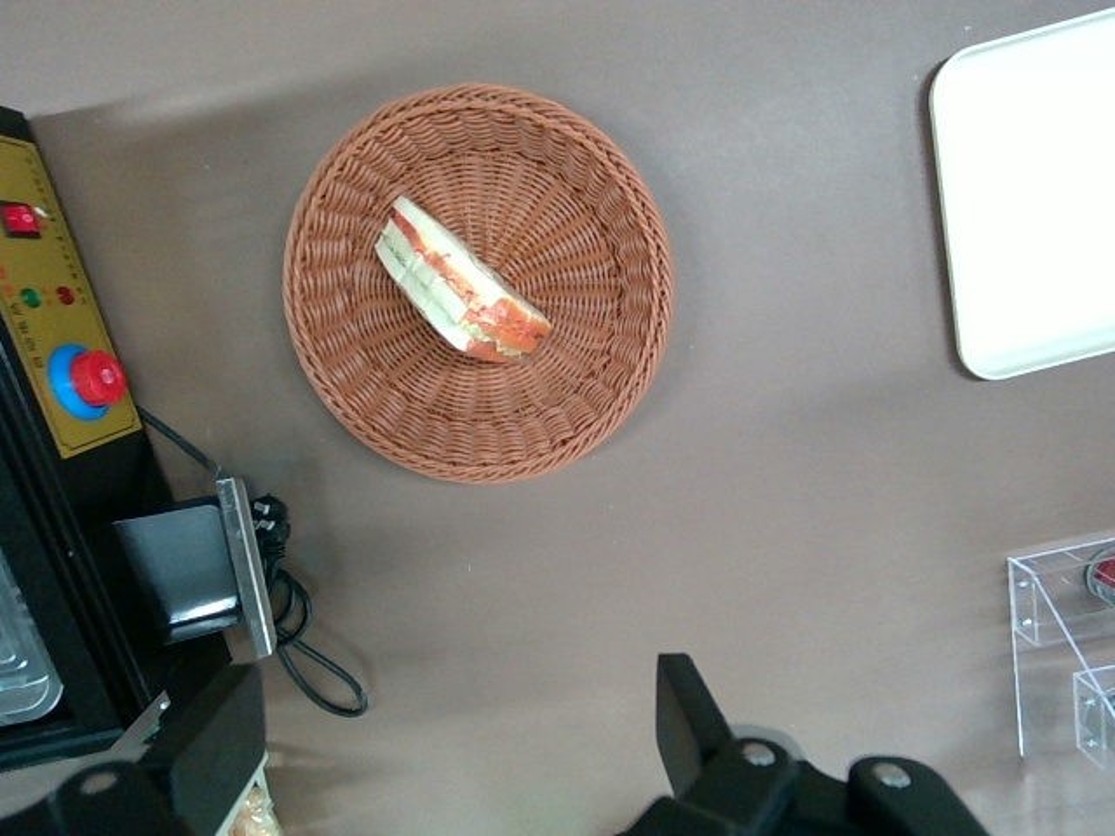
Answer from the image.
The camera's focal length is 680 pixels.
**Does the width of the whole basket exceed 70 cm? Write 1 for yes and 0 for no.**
0

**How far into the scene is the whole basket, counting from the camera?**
52.8 cm

